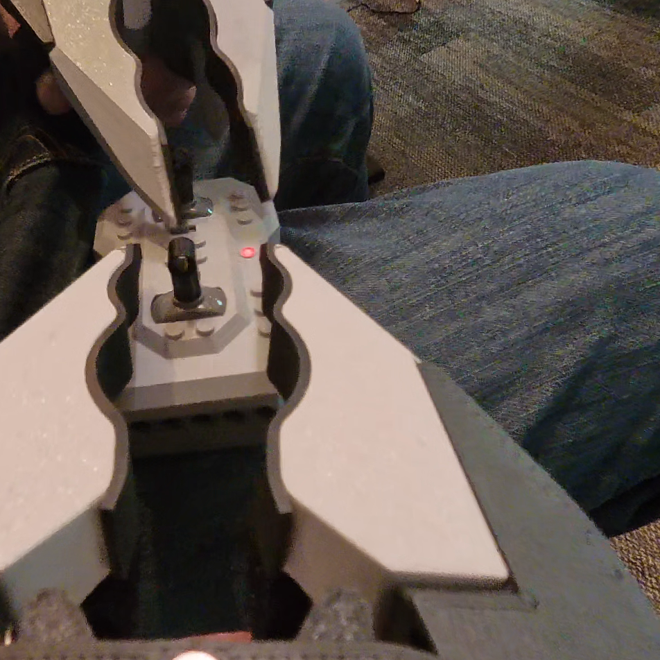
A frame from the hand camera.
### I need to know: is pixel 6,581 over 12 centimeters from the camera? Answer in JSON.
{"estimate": false}

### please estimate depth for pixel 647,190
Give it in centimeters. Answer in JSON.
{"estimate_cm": 22.9}

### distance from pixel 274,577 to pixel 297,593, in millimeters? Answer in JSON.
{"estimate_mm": 9}

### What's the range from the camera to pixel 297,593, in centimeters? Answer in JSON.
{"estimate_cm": 14.0}

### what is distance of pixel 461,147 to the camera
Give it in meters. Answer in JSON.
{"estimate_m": 1.277}

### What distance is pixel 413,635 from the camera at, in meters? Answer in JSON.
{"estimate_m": 0.067}

